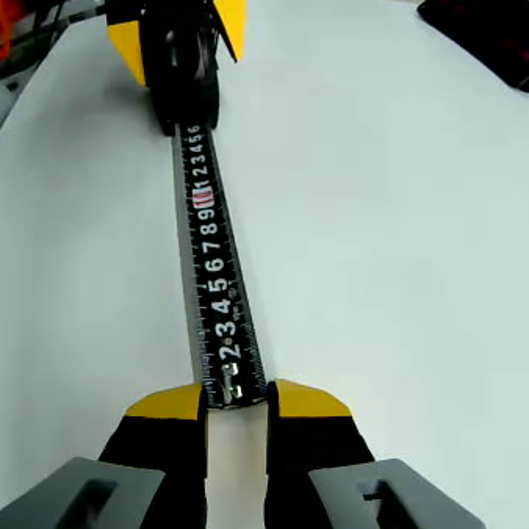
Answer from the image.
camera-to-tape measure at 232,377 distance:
12 centimeters
